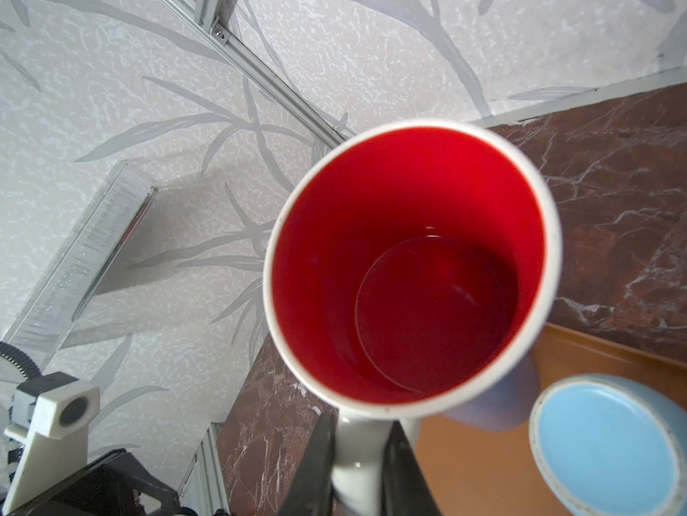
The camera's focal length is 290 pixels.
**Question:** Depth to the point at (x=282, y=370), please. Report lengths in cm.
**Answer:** Approximately 57.6 centimetres.

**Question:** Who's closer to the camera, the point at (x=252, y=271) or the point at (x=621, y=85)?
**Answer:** The point at (x=621, y=85), by the look of it.

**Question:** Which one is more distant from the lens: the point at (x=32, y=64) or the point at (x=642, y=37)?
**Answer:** The point at (x=32, y=64) is deeper.

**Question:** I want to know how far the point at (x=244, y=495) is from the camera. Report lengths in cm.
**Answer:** Estimated at 50.0 centimetres.

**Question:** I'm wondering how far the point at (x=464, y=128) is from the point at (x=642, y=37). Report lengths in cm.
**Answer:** Straight line: 37.4 centimetres.

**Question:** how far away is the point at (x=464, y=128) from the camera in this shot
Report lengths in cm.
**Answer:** The point at (x=464, y=128) sits about 7.7 centimetres away.

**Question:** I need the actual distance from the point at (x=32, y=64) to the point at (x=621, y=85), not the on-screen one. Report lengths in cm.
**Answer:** approx 84.3 centimetres

